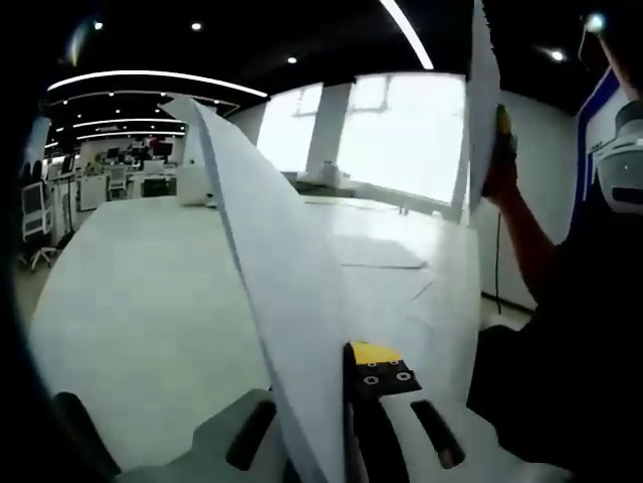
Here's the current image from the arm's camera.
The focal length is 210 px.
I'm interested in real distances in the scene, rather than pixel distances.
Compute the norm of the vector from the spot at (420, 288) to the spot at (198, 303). 35 centimeters
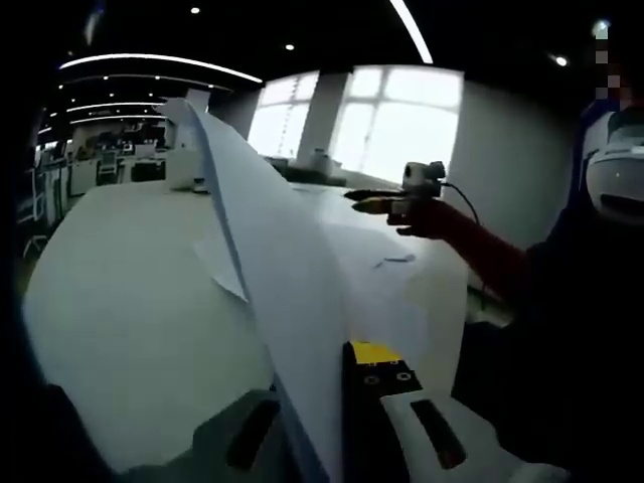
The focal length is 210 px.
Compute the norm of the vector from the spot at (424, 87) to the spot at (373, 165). 138 centimeters
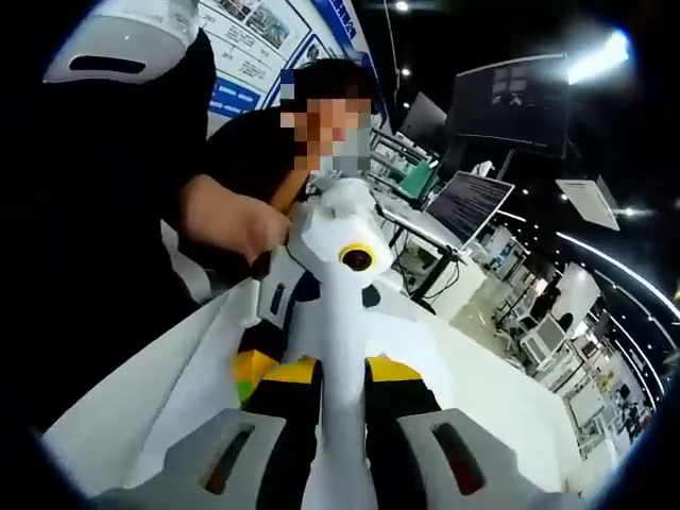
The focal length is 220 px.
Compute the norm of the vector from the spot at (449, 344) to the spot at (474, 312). 359 centimeters
